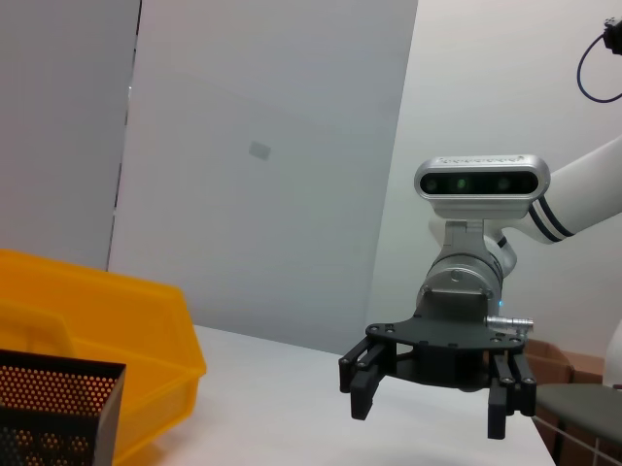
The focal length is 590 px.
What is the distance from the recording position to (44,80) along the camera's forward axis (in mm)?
678

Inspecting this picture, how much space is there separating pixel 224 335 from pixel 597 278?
2.56 meters

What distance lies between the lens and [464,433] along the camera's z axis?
594mm

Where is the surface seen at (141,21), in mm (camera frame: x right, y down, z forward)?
(-236, -311, 866)

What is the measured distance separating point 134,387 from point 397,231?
238.5cm

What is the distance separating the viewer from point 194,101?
2.883 ft

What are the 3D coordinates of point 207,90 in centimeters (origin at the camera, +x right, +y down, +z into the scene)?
(-14.3, -21.5, 87.8)

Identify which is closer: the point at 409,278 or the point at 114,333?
the point at 114,333

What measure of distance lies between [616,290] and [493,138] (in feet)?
3.27

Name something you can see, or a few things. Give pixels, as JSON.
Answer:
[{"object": "pen holder", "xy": [48, 407]}]

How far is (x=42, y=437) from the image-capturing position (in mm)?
256

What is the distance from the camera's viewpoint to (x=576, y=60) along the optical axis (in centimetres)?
260.4

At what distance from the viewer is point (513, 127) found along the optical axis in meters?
2.63

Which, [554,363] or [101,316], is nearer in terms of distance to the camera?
[101,316]

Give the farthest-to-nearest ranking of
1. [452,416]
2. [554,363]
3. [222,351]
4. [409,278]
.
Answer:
[409,278]
[554,363]
[222,351]
[452,416]

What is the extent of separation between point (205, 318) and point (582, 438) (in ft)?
6.64

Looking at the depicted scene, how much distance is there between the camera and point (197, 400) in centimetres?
57.2

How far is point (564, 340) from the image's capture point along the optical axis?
9.408 ft
